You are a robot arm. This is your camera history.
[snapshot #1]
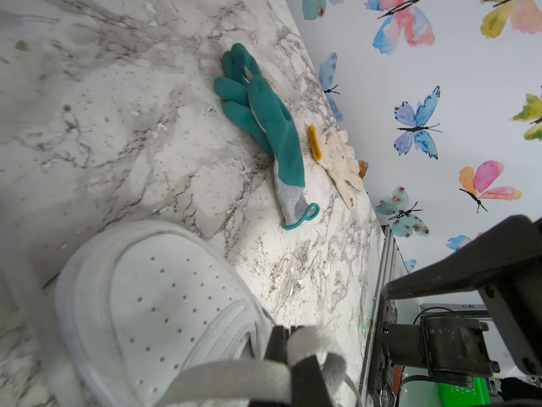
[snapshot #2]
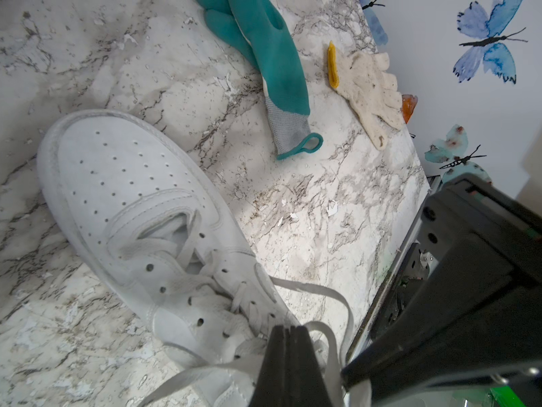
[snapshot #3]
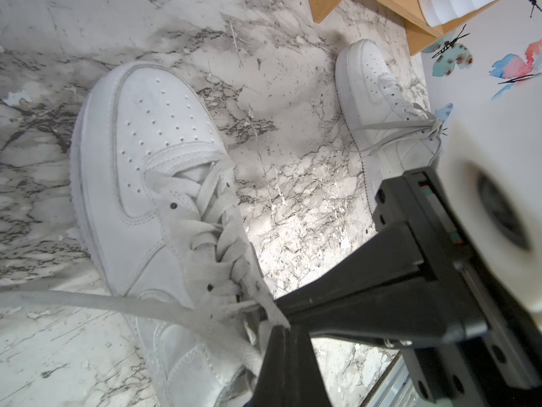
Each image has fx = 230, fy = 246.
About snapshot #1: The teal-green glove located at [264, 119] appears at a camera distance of 0.25 m.
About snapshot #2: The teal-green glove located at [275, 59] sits 0.24 m from the camera.
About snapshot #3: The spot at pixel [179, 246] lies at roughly 0.14 m from the camera.
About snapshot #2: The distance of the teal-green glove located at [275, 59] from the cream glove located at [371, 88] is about 0.22 m.
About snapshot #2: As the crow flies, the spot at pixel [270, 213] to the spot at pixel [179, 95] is 0.14 m.
